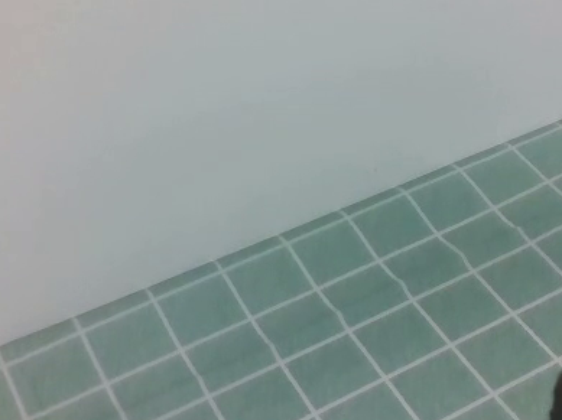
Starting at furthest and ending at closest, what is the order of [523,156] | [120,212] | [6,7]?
1. [523,156]
2. [120,212]
3. [6,7]

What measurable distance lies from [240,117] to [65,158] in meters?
0.108

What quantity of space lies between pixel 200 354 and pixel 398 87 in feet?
0.717

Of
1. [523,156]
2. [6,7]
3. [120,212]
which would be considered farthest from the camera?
[523,156]

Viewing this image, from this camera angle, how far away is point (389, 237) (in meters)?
0.624

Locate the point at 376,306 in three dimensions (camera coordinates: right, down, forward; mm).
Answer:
(63, 64, 580)

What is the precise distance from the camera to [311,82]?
0.540m

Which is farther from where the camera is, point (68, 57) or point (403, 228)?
point (403, 228)

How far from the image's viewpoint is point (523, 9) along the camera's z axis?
23.48 inches

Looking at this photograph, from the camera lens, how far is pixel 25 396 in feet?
1.763

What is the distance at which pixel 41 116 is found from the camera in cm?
46.0

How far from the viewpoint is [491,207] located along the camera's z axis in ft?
2.098

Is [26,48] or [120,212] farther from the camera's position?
[120,212]

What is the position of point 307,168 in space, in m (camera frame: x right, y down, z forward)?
(0.018, -0.028, 0.592)

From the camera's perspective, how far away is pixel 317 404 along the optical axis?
20.75 inches

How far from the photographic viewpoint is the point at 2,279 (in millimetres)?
526

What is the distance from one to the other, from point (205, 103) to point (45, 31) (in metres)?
0.110

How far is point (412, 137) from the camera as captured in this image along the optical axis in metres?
0.627

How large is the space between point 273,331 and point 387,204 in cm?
14.2

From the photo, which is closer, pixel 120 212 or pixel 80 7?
pixel 80 7

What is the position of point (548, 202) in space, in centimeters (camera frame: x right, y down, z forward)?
(19.4, -0.5, 63.9)

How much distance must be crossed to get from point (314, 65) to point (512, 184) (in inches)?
8.17

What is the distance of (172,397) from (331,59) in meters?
0.228
